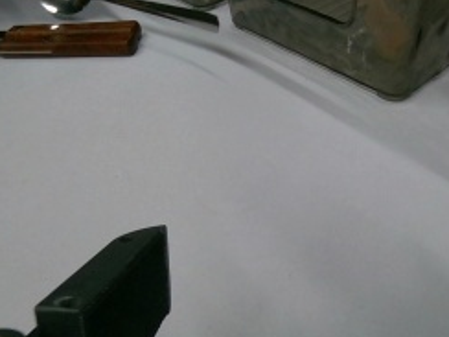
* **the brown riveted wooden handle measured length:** 3.9 inches
